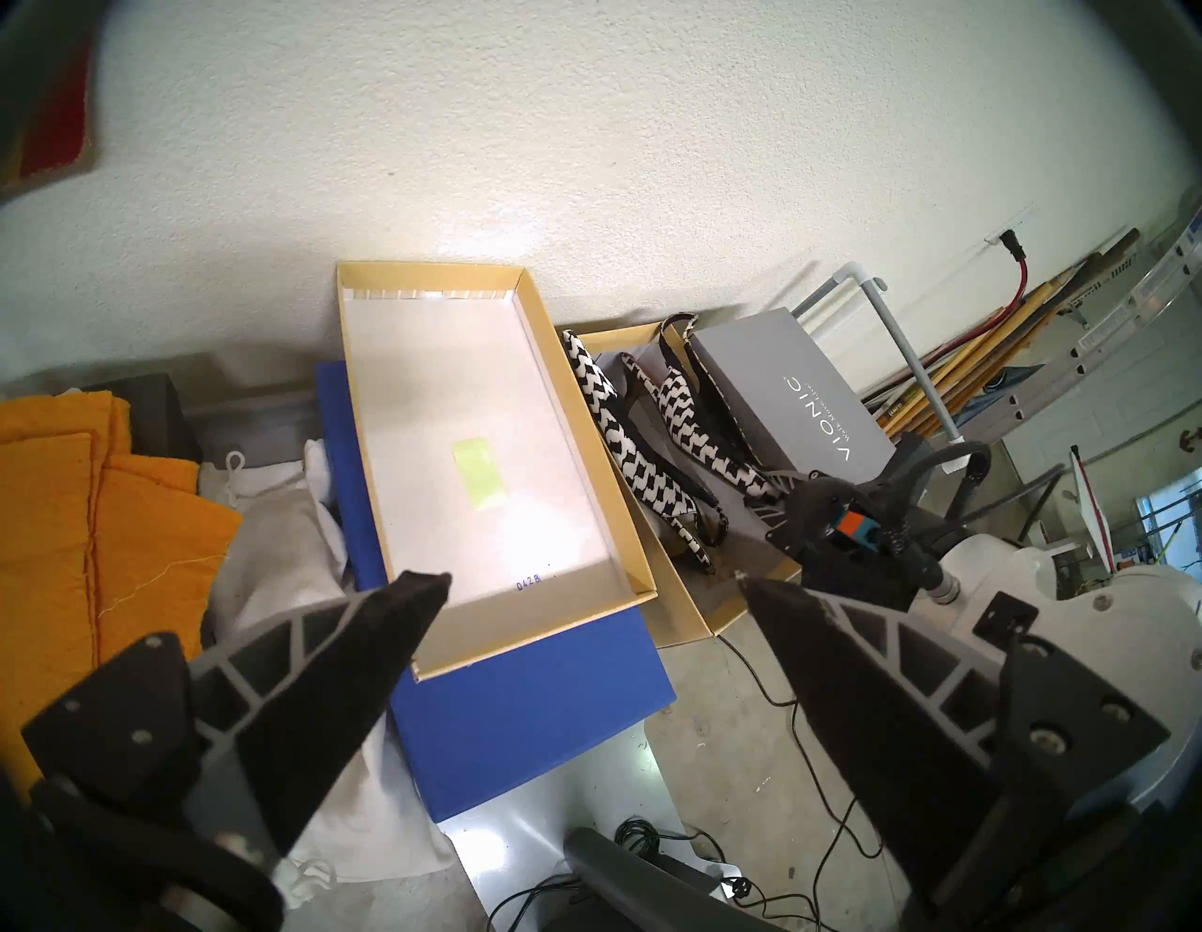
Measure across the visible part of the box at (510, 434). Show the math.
Real span ~ 15.7 cm
Edge pixels: (365, 475), (589, 413)
Apparent span = sqrt((589 - 365)**2 + (475 - 413)**2) = 232 px
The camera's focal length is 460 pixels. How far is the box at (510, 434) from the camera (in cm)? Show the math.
Distance = focal length * real span / apparent span = 460 * 15.7 / 232 = 31.1 cm
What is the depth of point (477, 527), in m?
0.291
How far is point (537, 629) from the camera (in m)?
0.264
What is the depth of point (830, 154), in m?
0.377
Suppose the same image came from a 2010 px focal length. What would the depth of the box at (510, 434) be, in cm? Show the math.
Distance = focal length * real span / apparent span = 2010 * 15.7 / 232 = 136.0 cm
